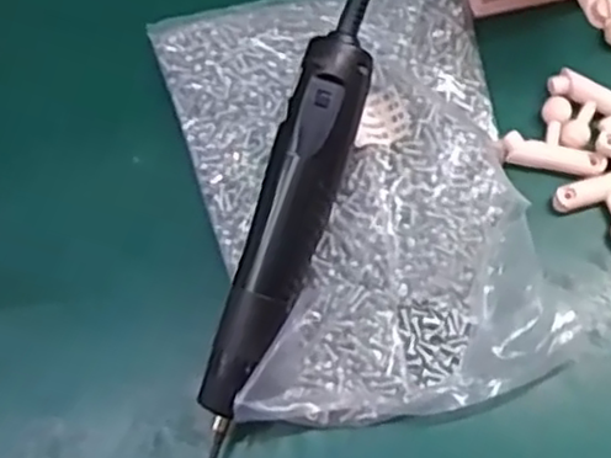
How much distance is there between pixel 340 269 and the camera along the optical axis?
442 millimetres

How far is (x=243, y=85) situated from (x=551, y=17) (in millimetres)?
205

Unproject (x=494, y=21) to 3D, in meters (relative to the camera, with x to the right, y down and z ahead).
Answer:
(0.123, -0.134, 0.509)

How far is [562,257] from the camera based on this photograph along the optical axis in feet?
1.516

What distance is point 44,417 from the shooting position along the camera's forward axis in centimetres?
46.5

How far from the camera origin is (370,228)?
1.455 ft

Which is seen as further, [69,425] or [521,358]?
[69,425]

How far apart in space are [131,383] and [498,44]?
0.968ft

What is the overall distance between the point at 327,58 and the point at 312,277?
11.6 cm

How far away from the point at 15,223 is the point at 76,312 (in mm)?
64

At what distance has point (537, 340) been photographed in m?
0.418

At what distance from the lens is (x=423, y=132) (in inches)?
18.11

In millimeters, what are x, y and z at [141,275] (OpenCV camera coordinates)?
(-89, 25, 479)

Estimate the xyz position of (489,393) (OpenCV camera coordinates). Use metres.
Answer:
(0.098, 0.086, 0.422)

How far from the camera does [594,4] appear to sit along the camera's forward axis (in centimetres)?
43.4

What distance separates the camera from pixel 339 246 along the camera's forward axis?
0.443 m

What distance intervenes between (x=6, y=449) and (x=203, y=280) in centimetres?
13.2

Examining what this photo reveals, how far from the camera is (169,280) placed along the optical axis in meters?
0.473

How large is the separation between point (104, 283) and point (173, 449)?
0.102 m
